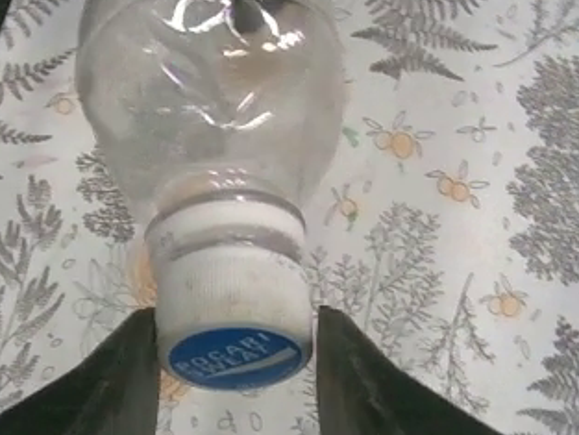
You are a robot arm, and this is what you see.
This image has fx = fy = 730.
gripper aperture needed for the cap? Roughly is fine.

3 cm

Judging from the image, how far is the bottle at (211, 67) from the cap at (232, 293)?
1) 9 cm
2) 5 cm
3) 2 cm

2)

